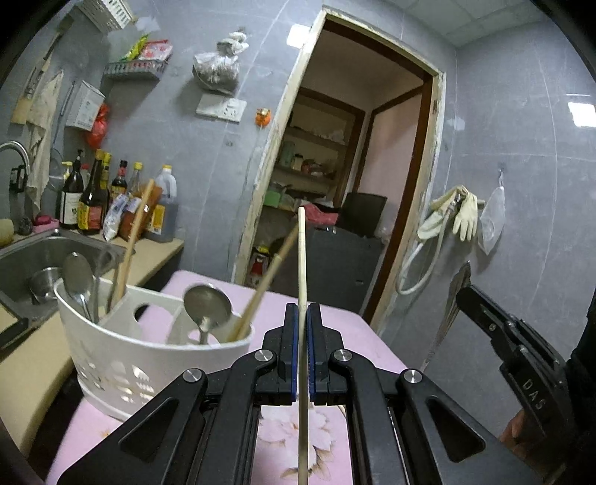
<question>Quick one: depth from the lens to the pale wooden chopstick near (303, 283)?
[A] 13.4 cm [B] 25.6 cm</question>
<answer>A</answer>
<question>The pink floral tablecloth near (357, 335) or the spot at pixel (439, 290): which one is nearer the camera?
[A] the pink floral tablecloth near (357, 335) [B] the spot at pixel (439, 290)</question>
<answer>A</answer>
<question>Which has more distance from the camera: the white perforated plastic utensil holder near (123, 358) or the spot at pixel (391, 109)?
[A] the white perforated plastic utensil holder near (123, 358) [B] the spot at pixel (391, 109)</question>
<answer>B</answer>
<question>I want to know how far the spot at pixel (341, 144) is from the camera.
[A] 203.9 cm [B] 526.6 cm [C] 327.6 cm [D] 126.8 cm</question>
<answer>A</answer>
